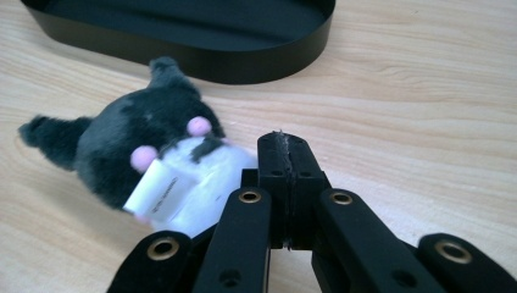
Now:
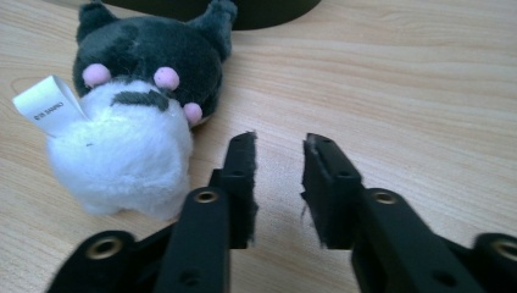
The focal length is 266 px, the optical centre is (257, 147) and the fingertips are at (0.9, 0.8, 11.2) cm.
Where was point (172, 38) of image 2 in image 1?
[169, 98]
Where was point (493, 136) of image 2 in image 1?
[498, 200]
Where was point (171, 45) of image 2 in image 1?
[176, 103]
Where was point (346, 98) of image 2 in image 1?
[347, 158]
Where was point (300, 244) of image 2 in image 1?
out of view
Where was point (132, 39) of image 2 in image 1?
[142, 115]
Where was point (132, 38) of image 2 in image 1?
[141, 114]
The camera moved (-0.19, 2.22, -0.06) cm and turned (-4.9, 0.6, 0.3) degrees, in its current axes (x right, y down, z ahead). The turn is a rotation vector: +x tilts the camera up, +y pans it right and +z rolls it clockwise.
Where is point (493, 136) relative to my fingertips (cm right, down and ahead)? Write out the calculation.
Match in image 1: (498, 200)
Lens distortion: small
Corrected for the turn = (498, 200) rotated by (4.9, -0.6, -0.3) degrees = (490, 175)
Shift in y = 175 − 136 = 39 px
Pixels from centre = 175 − 147 = 28 px
Depth = (focal length × move down − pixels from centre × move ahead) ÷ shift = (266 × 2.22 − 28 × (-0.06)) ÷ 39 = (590.52 − (-1.68)) ÷ 39 = 592.2 ÷ 39 = 15.2 cm
Right of the camera ≈ 13.7 cm
Down from the camera ≈ -0.6 cm
Offset = (right, down, depth) − fingertips = (13.7, -0.6, 15.2) − (0.9, 0.8, 11.2) = (12.8, -1.4, 4.0) cm
If I closed now, would that point be between the fingertips? no
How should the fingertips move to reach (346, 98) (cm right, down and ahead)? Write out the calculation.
Match in image 1: (347, 158)
Lens distortion: small
Corrected for the turn = (347, 158) rotated by (4.9, -0.6, -0.3) degrees = (344, 135)
Shift in y = 135 − 98 = 37 px
Pixels from centre = 135 − 147 = -12 px
Depth = (focal length × move down − pixels from centre × move ahead) ÷ shift = (266 × 2.22 − (-12) × (-0.06)) ÷ 37 = (590.52 − 0.72) ÷ 37 = 589.8 ÷ 37 = 15.9 cm
Right of the camera = (x − centre x) × depth ÷ focal length = (346 − 257) × 15.9 ÷ 266 = 5.3 cm
Down from the camera = (y − centre y) × depth ÷ focal length = (98 − 147) × 15.9 ÷ 266 = -2.9 cm
Offset = (right, down, depth) − fingertips = (5.3, -2.9, 15.9) − (0.9, 0.8, 11.2) = (4.4, -3.7, 4.7) cm
If I closed now, would that point be between the fingertips? no
